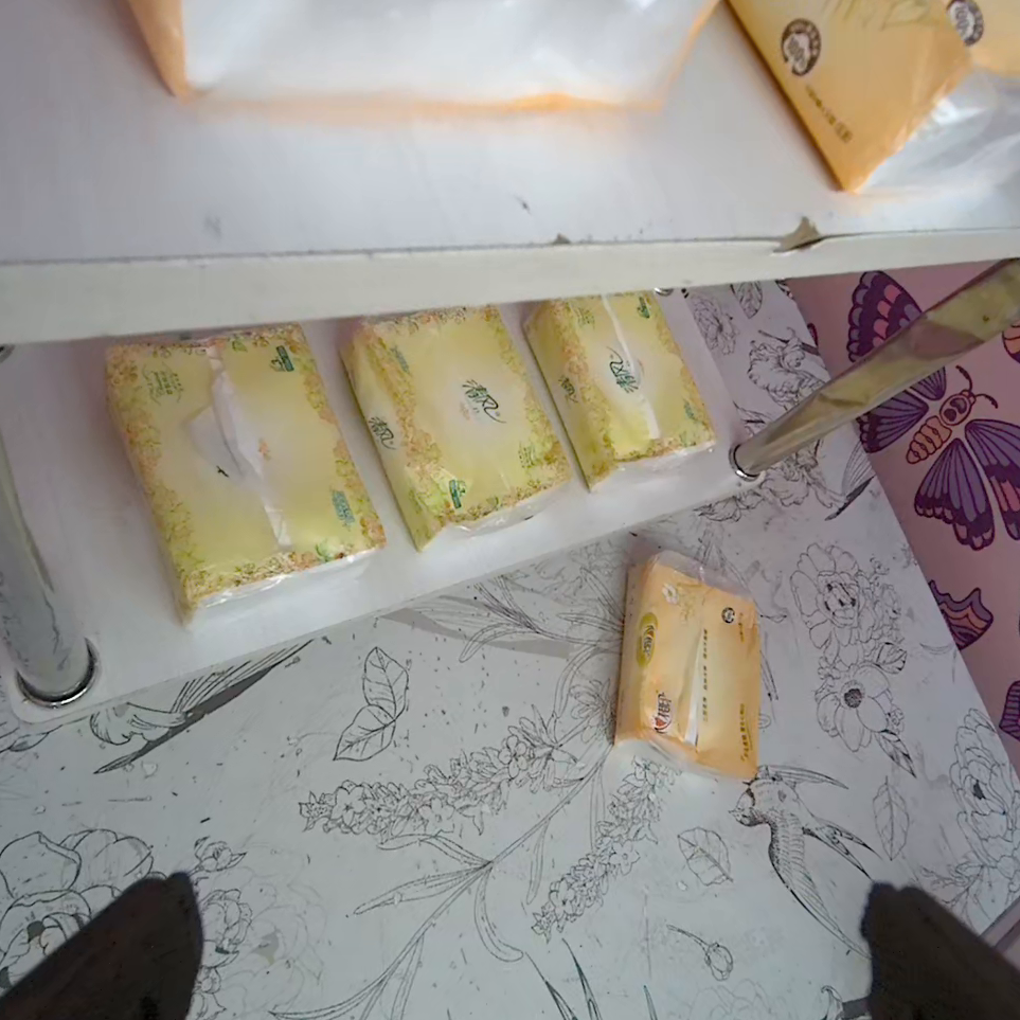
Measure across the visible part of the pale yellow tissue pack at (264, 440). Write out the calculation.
Actual size ≈ 9.0 cm
Opposite edges: (142, 486), (333, 415)
Size in pixels = √((333 - 142)² + (486 - 415)²) = 204 px
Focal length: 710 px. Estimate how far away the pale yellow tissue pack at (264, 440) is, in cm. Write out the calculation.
Depth = focal length · actual size / size in pixels = 710 · 9.0 / 204 = 31.3 cm
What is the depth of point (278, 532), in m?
0.321
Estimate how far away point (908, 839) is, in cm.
57.1
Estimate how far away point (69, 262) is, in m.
0.088
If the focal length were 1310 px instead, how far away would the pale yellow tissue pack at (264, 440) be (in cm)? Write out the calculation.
Depth = focal length · actual size / size in pixels = 1310 · 9.0 / 204 = 57.8 cm
